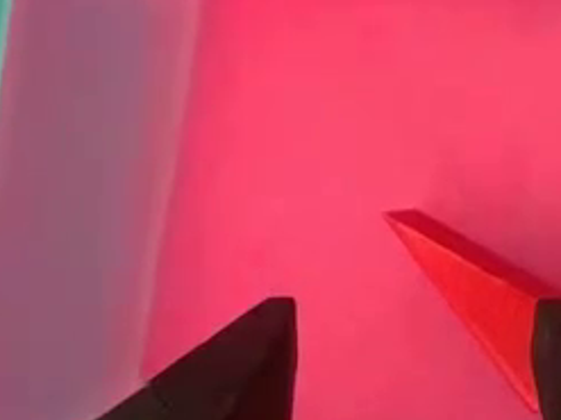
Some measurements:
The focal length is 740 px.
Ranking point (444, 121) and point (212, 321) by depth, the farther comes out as point (212, 321).
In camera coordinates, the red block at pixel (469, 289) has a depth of 186 mm.
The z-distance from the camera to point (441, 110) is 209 mm.
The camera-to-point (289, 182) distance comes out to 229 mm.
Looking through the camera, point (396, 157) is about 215 mm away.
